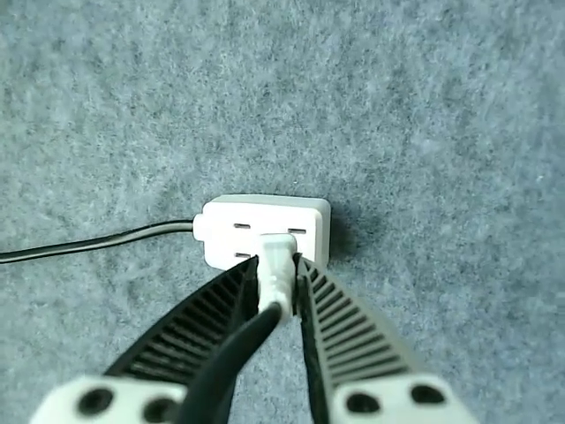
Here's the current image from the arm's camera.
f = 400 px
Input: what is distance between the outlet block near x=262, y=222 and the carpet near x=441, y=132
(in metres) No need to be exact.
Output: ~0.08 metres
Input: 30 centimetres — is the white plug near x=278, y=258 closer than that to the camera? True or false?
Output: true
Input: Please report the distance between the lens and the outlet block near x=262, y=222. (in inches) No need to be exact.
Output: ~6 inches
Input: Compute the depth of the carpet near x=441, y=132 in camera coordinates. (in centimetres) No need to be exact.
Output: ~15 centimetres
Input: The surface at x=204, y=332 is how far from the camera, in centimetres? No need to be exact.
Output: ~10 centimetres
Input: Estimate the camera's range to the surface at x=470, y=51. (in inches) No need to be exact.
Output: ~6 inches
